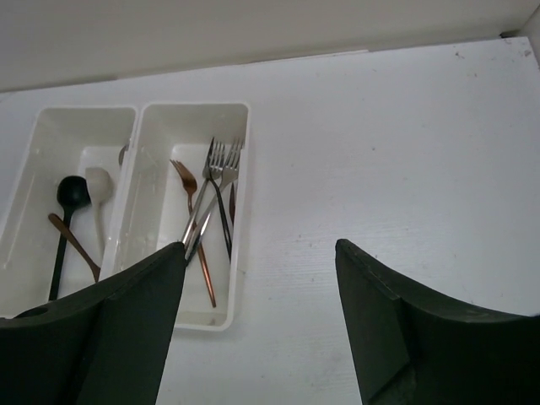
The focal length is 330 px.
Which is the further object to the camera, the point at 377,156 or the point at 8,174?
the point at 8,174

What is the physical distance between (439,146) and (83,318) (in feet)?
1.636

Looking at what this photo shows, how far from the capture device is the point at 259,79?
0.529 m

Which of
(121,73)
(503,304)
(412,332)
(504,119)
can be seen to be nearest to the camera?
(412,332)

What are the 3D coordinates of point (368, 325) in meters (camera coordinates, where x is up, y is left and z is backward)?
(-0.036, -0.029, -0.100)

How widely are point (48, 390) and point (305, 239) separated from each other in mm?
390

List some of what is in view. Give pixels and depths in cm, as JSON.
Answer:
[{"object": "black spoon", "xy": [72, 192], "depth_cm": 45.0}, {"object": "brown spoon", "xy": [72, 245], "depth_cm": 45.8}, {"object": "copper fork", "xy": [186, 177], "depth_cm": 47.3}, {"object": "white spoon", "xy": [99, 182], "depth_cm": 45.3}]

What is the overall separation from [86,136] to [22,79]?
0.570 feet

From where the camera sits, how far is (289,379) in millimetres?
393

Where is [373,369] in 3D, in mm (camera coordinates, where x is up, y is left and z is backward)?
(-47, -29, -95)

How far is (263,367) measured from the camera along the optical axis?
1.308ft

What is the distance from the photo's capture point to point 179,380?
0.401 metres

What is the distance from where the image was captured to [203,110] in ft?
1.407

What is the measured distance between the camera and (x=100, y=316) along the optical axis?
0.077 meters

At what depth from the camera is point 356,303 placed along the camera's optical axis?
0.371 ft

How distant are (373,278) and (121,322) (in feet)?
0.231

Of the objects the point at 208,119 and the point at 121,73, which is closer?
the point at 208,119

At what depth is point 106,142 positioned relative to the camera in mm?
498
